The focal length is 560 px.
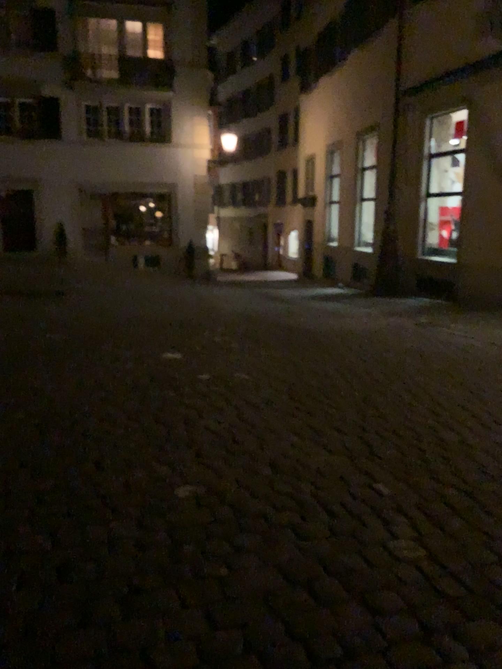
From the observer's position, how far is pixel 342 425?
3842 millimetres

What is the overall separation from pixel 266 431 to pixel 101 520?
142 centimetres

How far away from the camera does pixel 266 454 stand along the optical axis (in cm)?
331

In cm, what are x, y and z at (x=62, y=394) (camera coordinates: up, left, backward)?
(-51, 142, -427)

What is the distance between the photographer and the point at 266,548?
7.67ft

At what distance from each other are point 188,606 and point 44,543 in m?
0.72

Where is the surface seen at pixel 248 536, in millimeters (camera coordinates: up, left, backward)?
(-903, 7, -2432)

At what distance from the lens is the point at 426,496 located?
2.86 m

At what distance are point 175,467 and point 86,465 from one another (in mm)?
483

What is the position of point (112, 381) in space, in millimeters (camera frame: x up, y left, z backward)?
(-451, 1140, -4656)

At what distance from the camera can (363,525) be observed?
2.56m

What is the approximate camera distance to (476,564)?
2.29 meters

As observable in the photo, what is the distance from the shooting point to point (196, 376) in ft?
16.1

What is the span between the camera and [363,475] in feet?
10.0

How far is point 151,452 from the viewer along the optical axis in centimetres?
328
